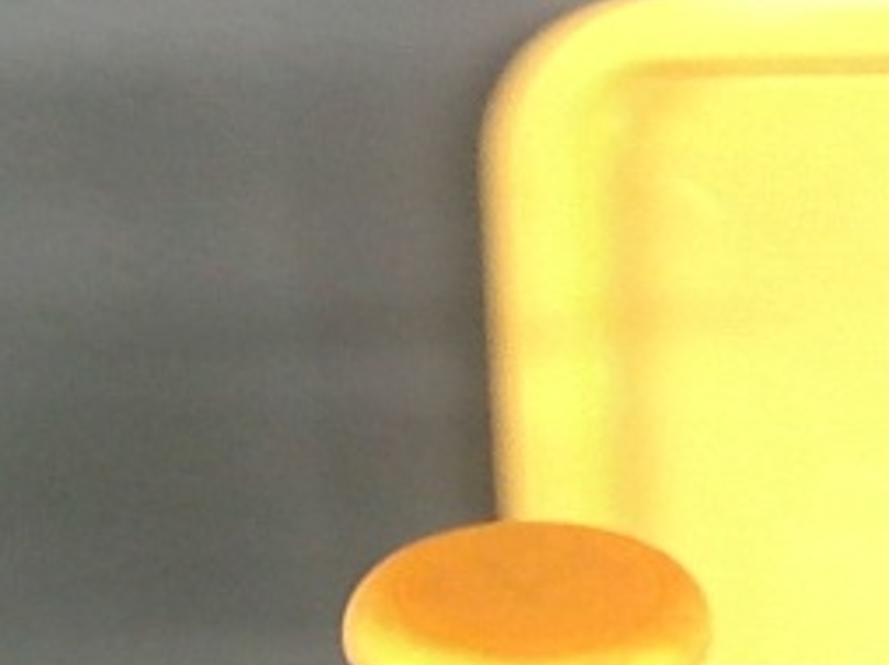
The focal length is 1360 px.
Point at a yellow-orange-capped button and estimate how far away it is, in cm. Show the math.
Location: (523, 635)
Opposite edges: (344, 638), (705, 638)
Span in pixels = 705 - 344 = 361 px
True span ≈ 3.8 cm
Depth = focal length · true span / span in pixels = 1360 · 3.8 / 361 = 14.3 cm
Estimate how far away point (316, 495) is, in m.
0.36
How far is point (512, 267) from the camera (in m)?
0.31
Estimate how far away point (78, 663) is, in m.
0.39
